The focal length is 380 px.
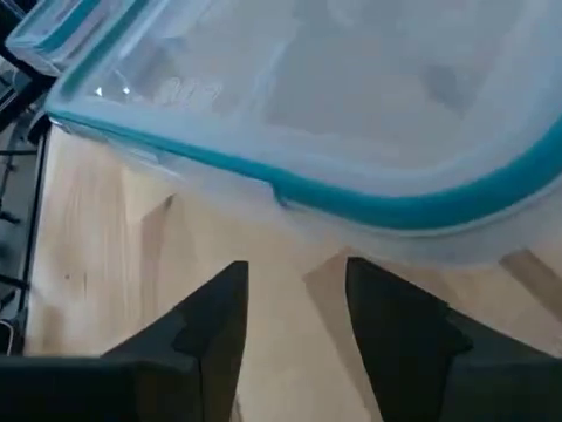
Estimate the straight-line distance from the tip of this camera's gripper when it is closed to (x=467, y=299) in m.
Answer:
0.05

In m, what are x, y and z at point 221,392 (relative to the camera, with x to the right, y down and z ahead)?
(-0.011, 0.033, 0.068)

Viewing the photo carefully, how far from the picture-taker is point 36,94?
0.49 m

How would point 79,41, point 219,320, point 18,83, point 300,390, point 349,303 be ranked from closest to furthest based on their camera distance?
point 219,320
point 349,303
point 300,390
point 79,41
point 18,83

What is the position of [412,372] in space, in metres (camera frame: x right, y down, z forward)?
(0.024, 0.029, 0.069)

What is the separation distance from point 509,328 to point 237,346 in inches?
3.02

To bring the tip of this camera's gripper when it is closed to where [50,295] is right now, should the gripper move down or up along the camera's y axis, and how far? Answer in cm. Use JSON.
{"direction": "down", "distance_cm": 3.6}

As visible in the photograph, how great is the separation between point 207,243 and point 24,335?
146 millimetres

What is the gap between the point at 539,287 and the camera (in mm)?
107

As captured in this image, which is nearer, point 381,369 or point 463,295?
point 381,369

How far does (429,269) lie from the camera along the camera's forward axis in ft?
0.41

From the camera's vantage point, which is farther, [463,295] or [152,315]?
[152,315]

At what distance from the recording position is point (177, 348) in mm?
58

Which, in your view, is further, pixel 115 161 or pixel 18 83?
pixel 18 83

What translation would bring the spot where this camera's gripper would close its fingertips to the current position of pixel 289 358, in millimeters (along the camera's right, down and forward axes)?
(-4, 33, 24)

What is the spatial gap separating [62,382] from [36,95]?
1.899ft

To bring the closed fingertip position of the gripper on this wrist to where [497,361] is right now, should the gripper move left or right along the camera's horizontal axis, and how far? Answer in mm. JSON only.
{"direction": "right", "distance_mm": 23}

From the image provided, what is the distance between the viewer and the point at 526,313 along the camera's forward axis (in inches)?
4.16

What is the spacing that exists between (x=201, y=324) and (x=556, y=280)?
98 millimetres

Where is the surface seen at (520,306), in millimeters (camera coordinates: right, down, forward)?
(67, 27, 107)

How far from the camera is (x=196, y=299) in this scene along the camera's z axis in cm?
7.6

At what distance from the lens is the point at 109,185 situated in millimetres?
277

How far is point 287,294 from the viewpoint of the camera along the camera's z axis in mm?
147

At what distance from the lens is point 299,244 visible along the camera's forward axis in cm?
15.7

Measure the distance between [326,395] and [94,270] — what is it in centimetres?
17.0

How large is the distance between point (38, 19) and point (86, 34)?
9.5 centimetres

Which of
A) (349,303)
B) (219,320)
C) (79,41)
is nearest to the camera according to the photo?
(219,320)
